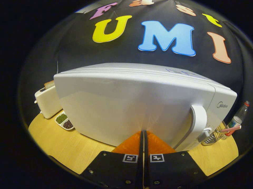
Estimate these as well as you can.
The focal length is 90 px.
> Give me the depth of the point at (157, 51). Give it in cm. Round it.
43 cm
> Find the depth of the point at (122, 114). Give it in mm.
126 mm
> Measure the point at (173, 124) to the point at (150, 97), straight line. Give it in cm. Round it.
6 cm
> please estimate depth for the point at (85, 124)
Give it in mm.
185 mm
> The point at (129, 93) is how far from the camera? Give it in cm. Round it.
11 cm
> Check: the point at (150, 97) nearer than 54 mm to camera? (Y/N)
N
